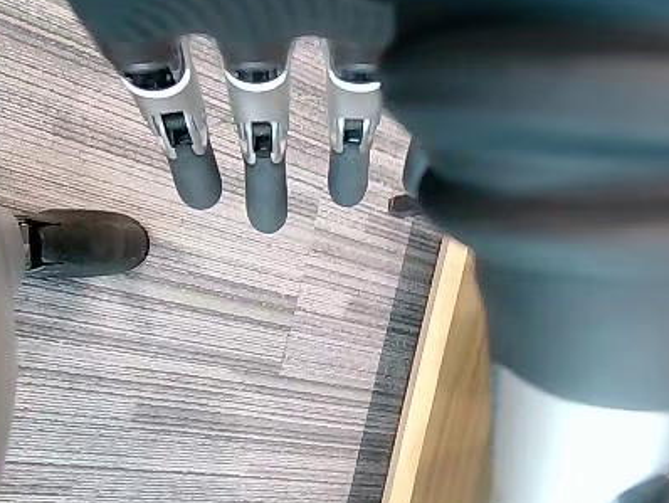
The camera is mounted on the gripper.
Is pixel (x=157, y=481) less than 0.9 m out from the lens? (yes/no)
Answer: yes
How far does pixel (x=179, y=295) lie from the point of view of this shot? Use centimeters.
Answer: It's about 54.0 cm away.
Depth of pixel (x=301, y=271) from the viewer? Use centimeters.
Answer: The depth is 61.4 cm.
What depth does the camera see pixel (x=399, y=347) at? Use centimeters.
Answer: 69.1 cm from the camera.
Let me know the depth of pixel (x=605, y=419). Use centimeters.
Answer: 6.4 cm, roughly.
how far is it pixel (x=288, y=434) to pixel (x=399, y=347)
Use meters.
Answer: 0.192 m or so.
